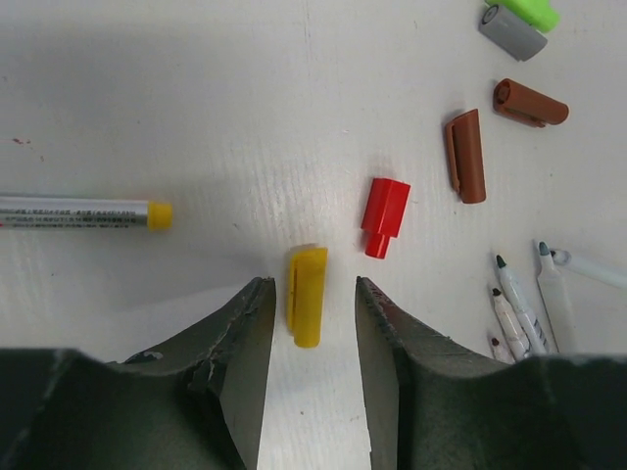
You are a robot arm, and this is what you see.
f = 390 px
Depth-wise, the thin white pen barrel at (21, 212) or the red cap at (388, 193): which comes first? -> the thin white pen barrel
How wide should I open the fingers to get around the red cap at (388, 193) (cm)? -> about 1.6 cm
how big is the red cap at (388, 193) lengthwise
Answer in cm. -> about 3.4 cm
